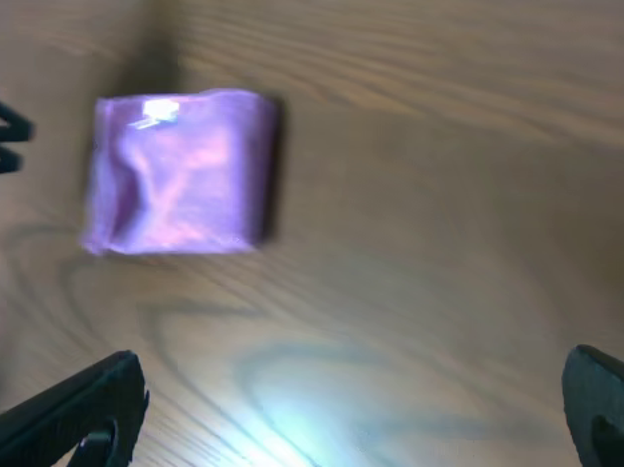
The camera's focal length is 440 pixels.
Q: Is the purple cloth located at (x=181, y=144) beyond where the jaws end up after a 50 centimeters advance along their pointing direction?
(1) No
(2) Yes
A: (1)
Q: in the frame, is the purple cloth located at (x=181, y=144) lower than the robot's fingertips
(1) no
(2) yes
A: (1)
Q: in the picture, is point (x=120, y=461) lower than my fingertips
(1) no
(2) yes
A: (2)
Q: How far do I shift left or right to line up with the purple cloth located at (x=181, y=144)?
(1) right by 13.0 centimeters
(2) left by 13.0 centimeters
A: (2)
